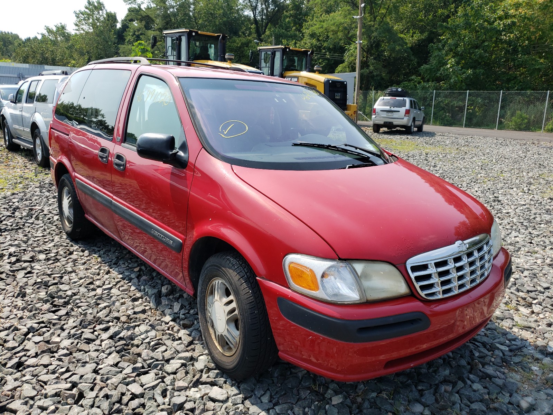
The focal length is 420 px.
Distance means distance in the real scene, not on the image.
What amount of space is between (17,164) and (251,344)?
9643 mm

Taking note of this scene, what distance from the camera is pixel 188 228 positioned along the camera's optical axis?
2.78 meters

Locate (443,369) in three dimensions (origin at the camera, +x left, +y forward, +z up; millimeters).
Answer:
(-1103, 2795, -1073)

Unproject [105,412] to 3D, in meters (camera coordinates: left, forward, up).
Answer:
(0.94, 2.34, -1.13)

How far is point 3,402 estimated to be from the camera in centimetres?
239

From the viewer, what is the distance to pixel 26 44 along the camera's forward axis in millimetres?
58688

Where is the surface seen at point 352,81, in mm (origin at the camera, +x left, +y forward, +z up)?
(-5766, 32125, 9601)

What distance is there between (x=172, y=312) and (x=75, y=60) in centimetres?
6514

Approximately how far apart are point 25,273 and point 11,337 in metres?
1.22

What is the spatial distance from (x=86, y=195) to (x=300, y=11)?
182ft

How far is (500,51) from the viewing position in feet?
105

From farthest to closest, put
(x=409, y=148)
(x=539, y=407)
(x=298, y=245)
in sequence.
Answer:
(x=409, y=148), (x=539, y=407), (x=298, y=245)

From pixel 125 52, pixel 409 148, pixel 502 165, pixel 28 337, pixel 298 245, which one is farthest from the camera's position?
pixel 125 52

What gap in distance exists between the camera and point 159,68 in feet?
11.3

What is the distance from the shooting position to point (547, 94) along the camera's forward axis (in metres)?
24.4

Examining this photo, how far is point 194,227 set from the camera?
271 centimetres

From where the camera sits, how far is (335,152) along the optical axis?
3.08 metres

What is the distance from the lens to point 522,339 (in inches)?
126

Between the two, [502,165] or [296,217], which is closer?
[296,217]

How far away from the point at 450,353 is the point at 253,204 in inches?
72.1

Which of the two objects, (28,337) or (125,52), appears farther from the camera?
(125,52)

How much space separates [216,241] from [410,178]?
1.39 meters

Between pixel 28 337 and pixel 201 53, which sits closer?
pixel 28 337
